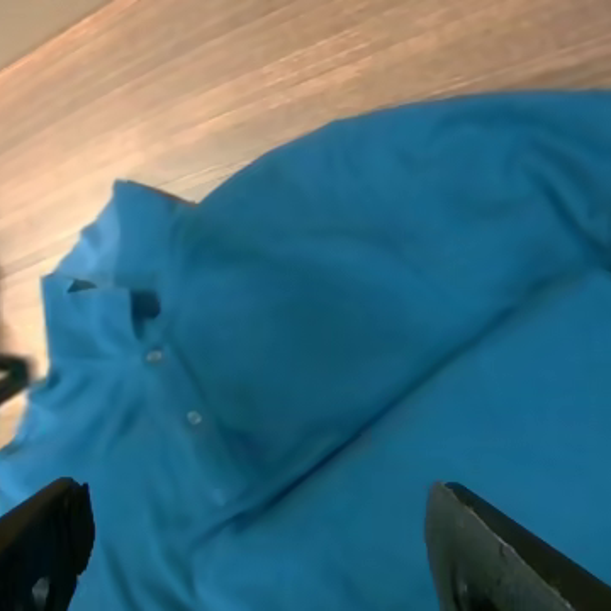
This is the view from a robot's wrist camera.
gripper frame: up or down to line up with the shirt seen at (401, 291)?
down
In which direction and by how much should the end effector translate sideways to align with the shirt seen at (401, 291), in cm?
right: 9.0 centimetres
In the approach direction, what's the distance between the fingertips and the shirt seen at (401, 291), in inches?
approx. 9.9 inches
